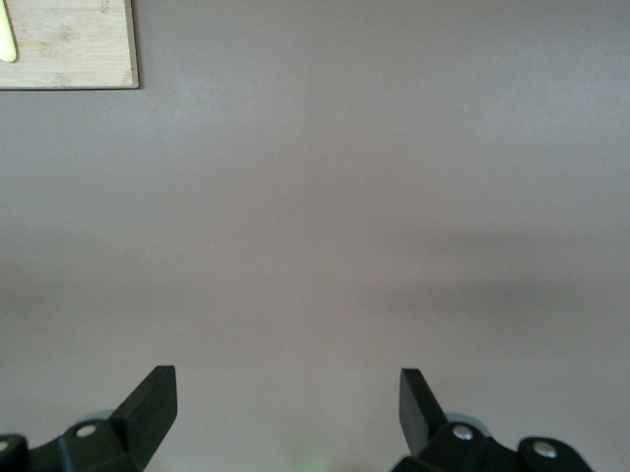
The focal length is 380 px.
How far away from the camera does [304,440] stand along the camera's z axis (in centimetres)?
63.7

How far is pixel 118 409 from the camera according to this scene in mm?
116

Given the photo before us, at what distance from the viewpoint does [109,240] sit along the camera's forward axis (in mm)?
567

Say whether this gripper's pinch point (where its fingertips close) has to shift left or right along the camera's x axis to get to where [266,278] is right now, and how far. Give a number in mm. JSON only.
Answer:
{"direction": "left", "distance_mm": 66}

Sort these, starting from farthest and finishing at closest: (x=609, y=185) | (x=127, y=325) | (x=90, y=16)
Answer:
(x=127, y=325)
(x=609, y=185)
(x=90, y=16)

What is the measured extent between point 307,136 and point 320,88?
2.55 inches

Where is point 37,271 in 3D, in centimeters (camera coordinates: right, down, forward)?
(-43.1, 5.3, 58.2)

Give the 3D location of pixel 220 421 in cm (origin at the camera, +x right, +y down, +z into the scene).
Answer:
(-16.3, 30.8, 63.4)

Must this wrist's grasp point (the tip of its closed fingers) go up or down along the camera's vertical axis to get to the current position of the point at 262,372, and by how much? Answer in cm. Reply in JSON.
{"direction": "down", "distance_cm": 15.6}

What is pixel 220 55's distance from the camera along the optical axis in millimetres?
501

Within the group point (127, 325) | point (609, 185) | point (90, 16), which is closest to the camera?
point (90, 16)

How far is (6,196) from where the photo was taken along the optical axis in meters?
0.556

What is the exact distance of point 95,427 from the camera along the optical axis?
0.406ft

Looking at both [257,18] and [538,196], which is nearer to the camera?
[257,18]

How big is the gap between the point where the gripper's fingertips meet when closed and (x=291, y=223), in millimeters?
396

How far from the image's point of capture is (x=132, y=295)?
1.923 ft

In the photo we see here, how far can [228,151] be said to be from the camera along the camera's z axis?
0.530 meters

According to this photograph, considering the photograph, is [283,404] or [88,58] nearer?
[88,58]

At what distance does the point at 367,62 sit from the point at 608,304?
0.499m

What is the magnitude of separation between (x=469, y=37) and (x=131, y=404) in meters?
0.543

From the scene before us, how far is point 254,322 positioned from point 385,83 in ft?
1.292

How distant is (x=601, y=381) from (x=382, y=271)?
0.392 meters

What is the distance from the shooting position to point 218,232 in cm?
55.8

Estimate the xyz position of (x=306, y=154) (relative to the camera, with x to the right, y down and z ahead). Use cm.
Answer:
(-1.5, -11.5, 52.8)

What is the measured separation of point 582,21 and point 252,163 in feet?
1.513

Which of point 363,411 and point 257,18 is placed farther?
point 363,411

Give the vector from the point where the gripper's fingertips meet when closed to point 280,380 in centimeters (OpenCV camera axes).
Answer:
(-4.9, 17.0, 44.7)
